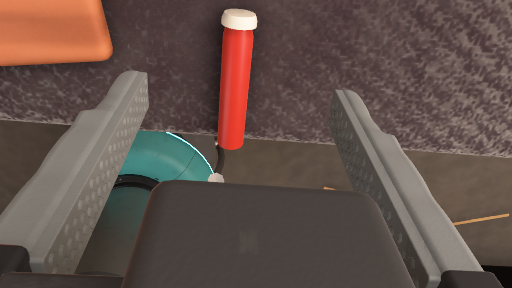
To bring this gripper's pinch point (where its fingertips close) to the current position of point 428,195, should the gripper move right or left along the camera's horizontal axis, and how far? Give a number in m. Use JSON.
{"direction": "right", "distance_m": 0.056}

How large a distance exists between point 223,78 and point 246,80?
0.017 meters

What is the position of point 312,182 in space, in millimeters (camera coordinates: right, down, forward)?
(205, 139, 1362)

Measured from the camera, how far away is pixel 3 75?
0.293 m

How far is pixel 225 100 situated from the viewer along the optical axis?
0.944 feet

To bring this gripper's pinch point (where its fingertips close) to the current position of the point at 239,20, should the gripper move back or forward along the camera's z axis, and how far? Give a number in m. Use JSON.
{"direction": "forward", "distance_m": 0.085}

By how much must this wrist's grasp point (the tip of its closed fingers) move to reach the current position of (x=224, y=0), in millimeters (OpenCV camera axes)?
(-16, -82, 101)

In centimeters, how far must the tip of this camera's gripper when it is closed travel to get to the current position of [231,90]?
11.6

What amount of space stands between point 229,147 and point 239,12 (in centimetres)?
10.7

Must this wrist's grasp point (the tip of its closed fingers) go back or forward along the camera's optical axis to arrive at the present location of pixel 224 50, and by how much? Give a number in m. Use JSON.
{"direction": "forward", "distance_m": 0.102}

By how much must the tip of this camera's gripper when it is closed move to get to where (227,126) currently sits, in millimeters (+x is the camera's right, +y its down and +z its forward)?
(-16, 7, 132)

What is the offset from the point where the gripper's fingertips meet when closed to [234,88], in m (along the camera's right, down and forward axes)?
(-0.009, -0.021, 0.113)

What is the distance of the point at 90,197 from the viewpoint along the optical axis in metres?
0.098

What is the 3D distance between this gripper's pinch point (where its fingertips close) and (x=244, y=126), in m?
0.141

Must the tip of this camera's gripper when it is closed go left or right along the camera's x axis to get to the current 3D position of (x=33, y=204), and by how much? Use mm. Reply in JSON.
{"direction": "left", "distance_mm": 45}

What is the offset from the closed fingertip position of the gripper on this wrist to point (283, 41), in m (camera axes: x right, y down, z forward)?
(0.027, -0.057, 0.118)

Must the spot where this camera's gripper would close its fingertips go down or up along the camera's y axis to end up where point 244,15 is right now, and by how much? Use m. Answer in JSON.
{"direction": "up", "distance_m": 0.066}

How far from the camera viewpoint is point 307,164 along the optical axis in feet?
4.322

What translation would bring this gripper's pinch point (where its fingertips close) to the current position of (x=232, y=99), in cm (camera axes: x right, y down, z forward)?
(-1.1, -1.3, 11.8)
